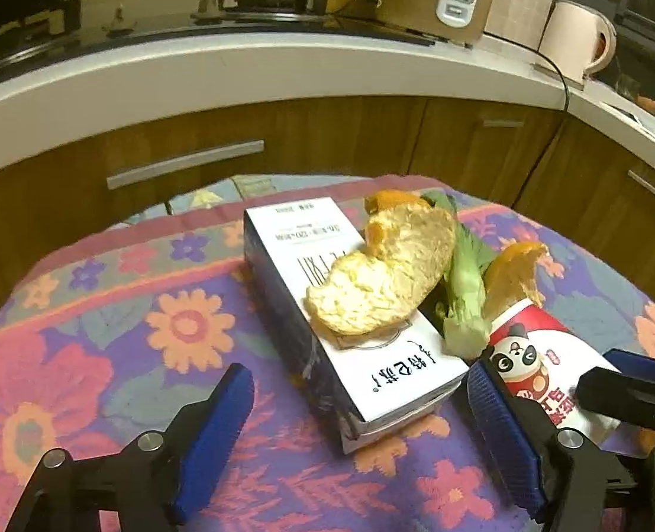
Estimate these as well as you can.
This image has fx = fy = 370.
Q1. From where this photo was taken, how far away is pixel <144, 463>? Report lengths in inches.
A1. Its depth is about 2.7 in.

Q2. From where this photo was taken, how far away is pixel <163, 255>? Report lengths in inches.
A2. Its depth is about 8.9 in.

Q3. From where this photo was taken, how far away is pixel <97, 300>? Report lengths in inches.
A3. Its depth is about 7.6 in.

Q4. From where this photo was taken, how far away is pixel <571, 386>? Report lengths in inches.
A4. Its depth is about 4.9 in.

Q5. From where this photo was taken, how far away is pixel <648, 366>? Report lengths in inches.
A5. Its depth is about 5.4 in.

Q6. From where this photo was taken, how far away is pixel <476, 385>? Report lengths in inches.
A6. Its depth is about 4.2 in.

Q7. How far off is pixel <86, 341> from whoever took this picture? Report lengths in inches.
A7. 6.7 in.

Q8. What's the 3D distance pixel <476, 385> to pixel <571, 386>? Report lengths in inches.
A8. 2.4 in or so.

